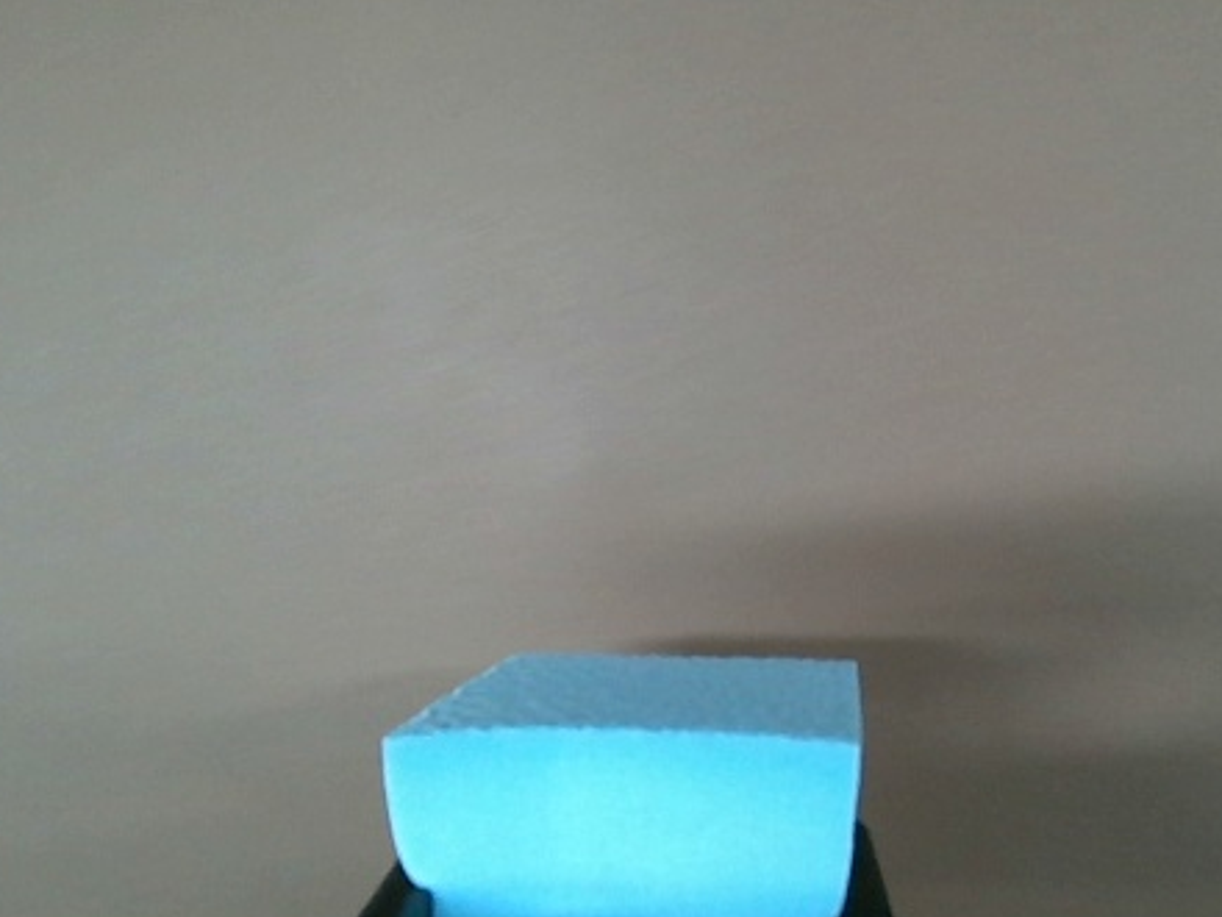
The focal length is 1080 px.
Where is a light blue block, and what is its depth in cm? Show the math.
Pixel: (623, 829)
Edges: (437, 901), (840, 901)
Size in pixels = 840 - 437 = 403 px
True size ≈ 4.9 cm
Depth = focal length × true size / size in pixels = 1080 × 4.9 / 403 = 13.1 cm
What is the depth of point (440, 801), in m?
0.129
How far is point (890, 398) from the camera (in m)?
0.231
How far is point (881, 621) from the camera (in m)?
0.233
